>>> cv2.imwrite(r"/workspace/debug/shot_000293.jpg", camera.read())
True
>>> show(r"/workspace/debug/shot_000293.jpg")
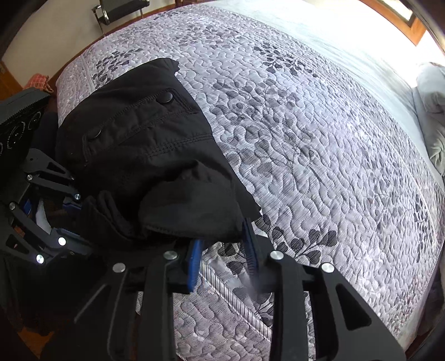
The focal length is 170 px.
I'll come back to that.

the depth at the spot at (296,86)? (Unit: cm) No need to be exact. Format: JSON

{"estimate_cm": 29}

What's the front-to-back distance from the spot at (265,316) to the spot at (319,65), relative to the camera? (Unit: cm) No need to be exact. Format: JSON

{"estimate_cm": 17}

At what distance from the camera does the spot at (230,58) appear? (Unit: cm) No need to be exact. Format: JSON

{"estimate_cm": 32}

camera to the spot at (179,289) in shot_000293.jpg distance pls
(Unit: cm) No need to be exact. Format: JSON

{"estimate_cm": 7}

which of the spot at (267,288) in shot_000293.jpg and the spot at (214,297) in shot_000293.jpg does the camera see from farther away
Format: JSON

{"estimate": "spot at (214,297) in shot_000293.jpg"}

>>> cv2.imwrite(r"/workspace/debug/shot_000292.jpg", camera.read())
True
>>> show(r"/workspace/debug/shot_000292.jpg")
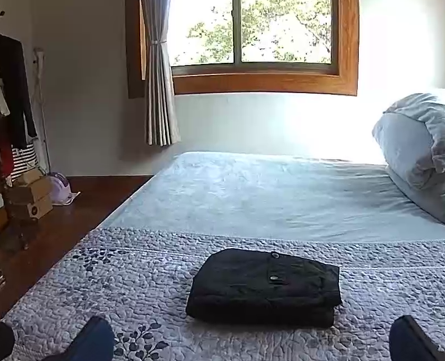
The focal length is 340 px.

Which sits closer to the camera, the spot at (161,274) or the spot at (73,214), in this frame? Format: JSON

{"estimate": "spot at (161,274)"}

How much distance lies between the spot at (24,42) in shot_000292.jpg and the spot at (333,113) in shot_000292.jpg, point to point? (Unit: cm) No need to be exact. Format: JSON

{"estimate_cm": 269}

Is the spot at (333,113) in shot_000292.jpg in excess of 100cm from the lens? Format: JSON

{"estimate": true}

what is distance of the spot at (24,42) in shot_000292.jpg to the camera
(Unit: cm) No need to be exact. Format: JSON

{"estimate_cm": 248}

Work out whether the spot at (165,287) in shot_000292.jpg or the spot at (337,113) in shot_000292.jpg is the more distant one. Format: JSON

{"estimate": "spot at (337,113) in shot_000292.jpg"}

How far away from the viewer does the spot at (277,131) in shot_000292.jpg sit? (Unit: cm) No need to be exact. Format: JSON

{"estimate_cm": 245}

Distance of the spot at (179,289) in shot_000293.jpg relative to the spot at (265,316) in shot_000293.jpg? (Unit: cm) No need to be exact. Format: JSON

{"estimate_cm": 18}

